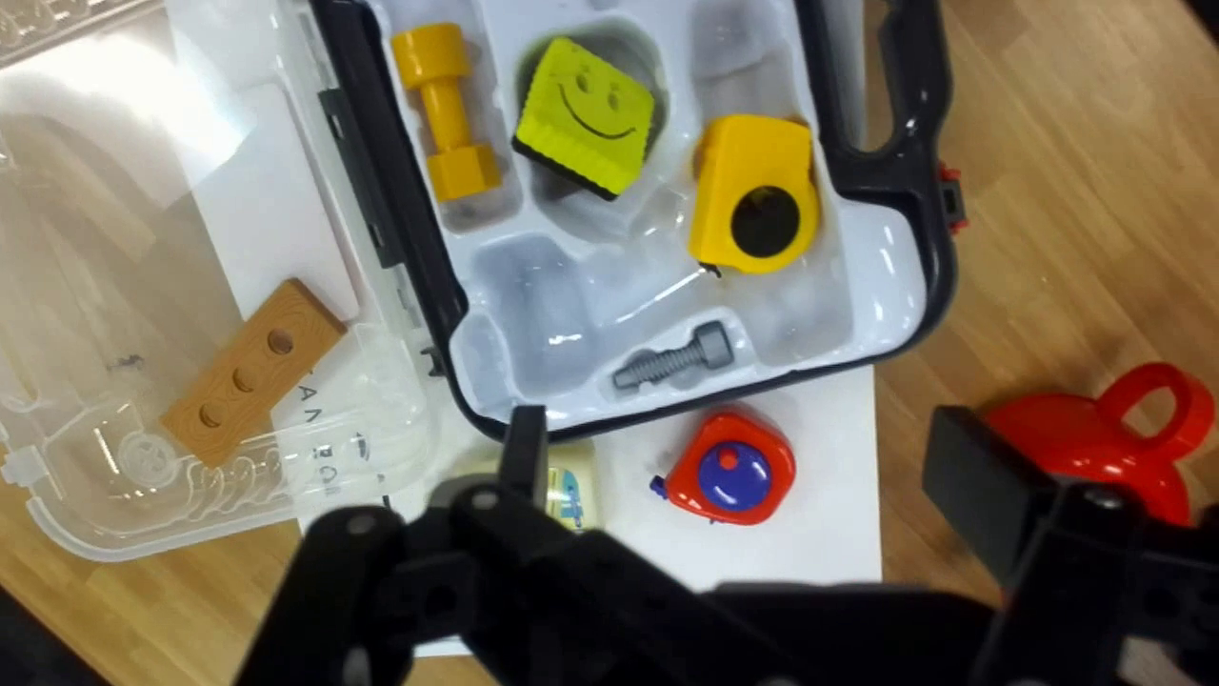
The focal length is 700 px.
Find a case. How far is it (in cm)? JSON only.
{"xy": [565, 287], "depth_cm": 33.2}
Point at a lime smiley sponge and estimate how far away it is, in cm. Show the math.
Location: (586, 115)
Edge pixels: (530, 88), (644, 150)
Span in pixels = √((644 − 530)² + (150 − 88)²) = 130 px
True span ≈ 5.1 cm
Depth = focal length × true span ÷ span in pixels = 700 × 5.1 ÷ 130 = 27.5 cm
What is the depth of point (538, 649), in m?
0.098
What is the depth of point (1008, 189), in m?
0.424
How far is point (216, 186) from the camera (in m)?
0.361
